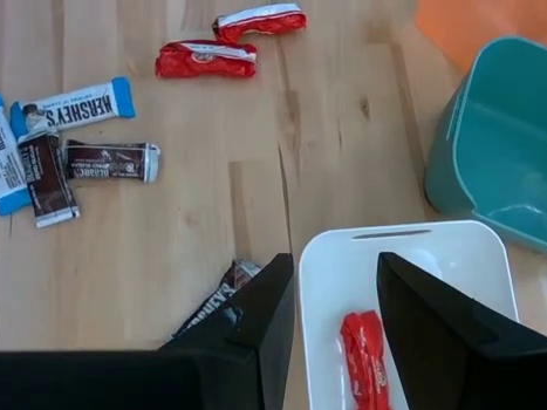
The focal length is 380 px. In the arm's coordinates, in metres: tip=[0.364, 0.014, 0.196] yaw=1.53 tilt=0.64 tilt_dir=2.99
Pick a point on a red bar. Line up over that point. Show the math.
Red bar: pixel (367, 366)
Spot straight below the gripper: (299, 299)
Offset right in the picture ≈ 0.049 m
Offset up in the picture ≈ -0.048 m
Picture right, in the arm's axes = (cos(yaw), sin(yaw)) = (cos(1.53), sin(1.53)) = (0.041, 0.999)
Picture up, in the arm's axes = (-sin(yaw), cos(yaw)) = (-0.999, 0.041)
Move = offset right × picture right + offset up × picture up = 0.049 × (0.041, 0.999) + (-0.048) × (-0.999, 0.041) = (0.050, 0.047) m
New position = tip + move = (0.364, 0.014) + (0.050, 0.047) = (0.414, 0.061) m
Length of the move = √(0.050² + 0.047²) = 0.069 m
Lined up to begin with (within 0.02 m)? 0.069 ≥ 0.02, so no
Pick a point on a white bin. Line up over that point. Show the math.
White bin: pixel (452, 258)
Spot straight below the gripper: (299, 299)
Offset right in the picture ≈ 0.120 m
Offset up in the picture ≈ 0.033 m
Picture right, in the arm's axes = (cos(yaw), sin(yaw)) = (cos(1.53), sin(1.53)) = (0.041, 0.999)
Picture up, in the arm's axes = (-sin(yaw), cos(yaw)) = (-0.999, 0.041)
Move = offset right × picture right + offset up × picture up = 0.120 × (0.041, 0.999) + 0.033 × (-0.999, 0.041) = (-0.028, 0.121) m
New position = tip + move = (0.364, 0.014) + (-0.028, 0.121) = (0.336, 0.135) m
Length of the move = √((-0.028)² + 0.121²) = 0.124 m
Lined up to begin with (within 0.02 m)? 0.124 ≥ 0.02, so no
